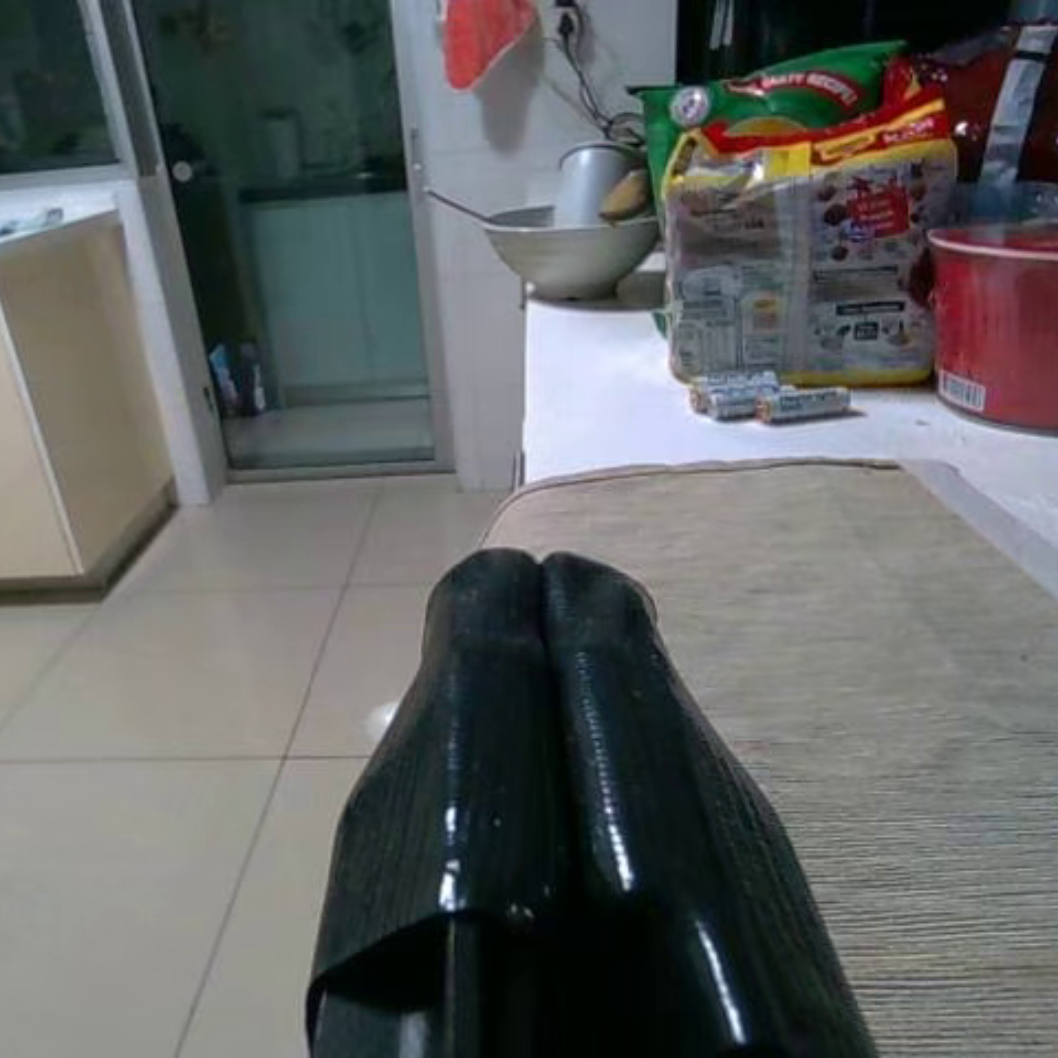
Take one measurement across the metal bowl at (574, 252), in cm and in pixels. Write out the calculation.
Real span ≈ 12.6 cm
Edge pixels: (497, 252), (649, 252)
Apparent span = 649 − 497 = 152 px
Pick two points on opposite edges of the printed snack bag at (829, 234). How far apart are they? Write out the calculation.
Real span ≈ 13.2 cm
Edge pixels: (666, 234), (924, 234)
Apparent span = 924 − 666 = 258 px
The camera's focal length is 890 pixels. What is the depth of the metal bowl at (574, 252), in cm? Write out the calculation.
Distance from the camera = focal length × real span / apparent span = 890 × 12.6 / 152 = 73.8 cm
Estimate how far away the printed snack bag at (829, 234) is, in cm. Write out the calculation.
Distance from the camera = focal length × real span / apparent span = 890 × 13.2 / 258 = 45.5 cm
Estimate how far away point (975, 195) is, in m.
0.496
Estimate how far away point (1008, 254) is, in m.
0.398
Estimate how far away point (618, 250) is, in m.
0.695
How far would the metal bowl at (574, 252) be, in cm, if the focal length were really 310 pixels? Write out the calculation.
Distance from the camera = focal length × real span / apparent span = 310 × 12.6 / 152 = 25.7 cm
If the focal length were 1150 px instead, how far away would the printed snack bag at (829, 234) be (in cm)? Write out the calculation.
Distance from the camera = focal length × real span / apparent span = 1150 × 13.2 / 258 = 58.8 cm
